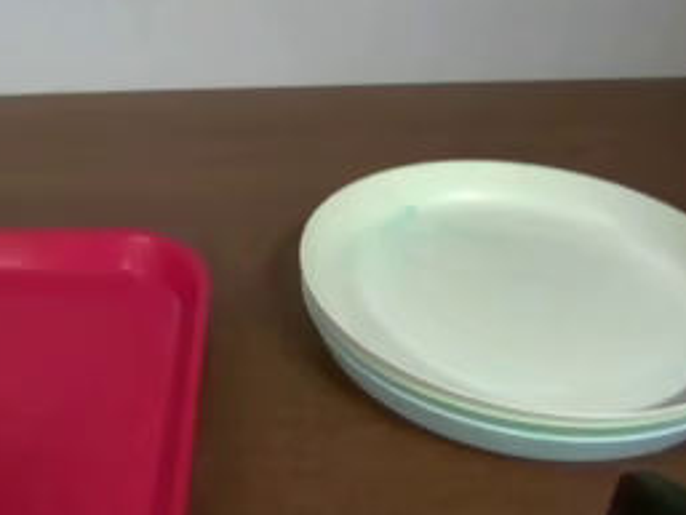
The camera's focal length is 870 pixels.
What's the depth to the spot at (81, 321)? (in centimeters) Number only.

38.6

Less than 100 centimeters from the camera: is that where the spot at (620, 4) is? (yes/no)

yes

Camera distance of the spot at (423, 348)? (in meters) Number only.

0.376

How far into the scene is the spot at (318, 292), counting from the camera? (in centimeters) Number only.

36.1

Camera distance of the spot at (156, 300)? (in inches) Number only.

15.8

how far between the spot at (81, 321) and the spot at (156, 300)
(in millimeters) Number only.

36

